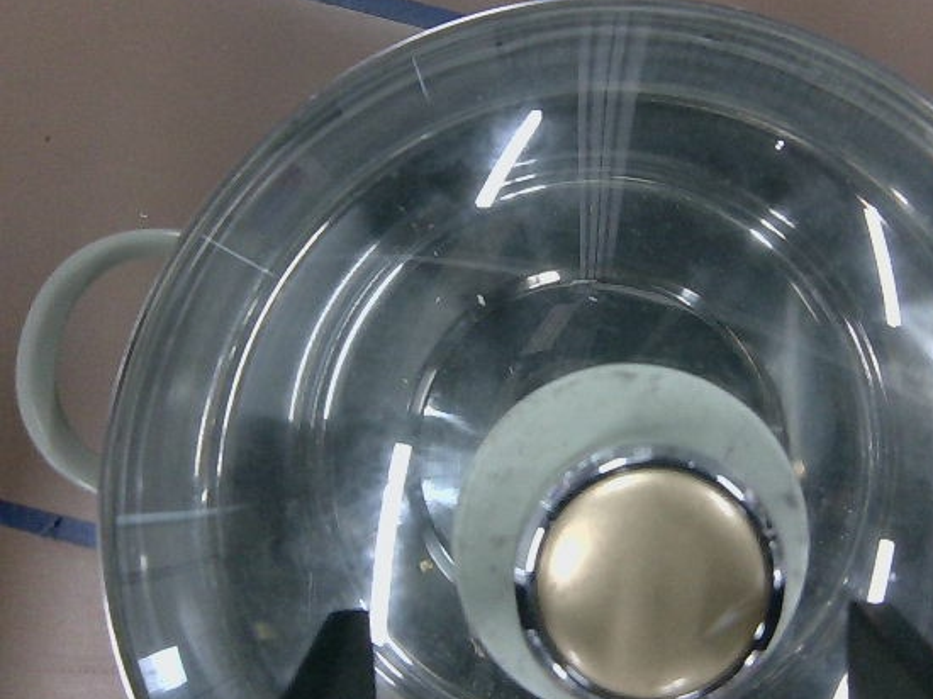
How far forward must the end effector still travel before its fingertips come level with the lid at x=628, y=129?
roughly 60 millimetres
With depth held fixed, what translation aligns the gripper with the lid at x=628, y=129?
right: 10 millimetres, up: 109 millimetres
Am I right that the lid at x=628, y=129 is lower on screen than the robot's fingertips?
no
